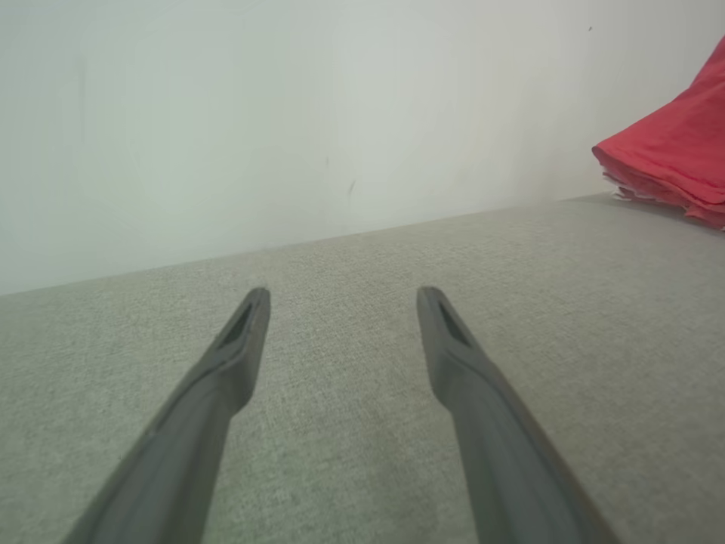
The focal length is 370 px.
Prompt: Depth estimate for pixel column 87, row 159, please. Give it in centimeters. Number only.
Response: 35.3

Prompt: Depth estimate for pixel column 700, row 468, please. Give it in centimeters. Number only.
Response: 12.5

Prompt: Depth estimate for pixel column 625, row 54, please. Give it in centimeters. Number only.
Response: 63.6

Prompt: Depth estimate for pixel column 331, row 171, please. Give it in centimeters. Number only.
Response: 48.1

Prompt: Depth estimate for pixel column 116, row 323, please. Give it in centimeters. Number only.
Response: 19.5

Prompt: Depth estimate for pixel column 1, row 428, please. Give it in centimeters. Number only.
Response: 12.5

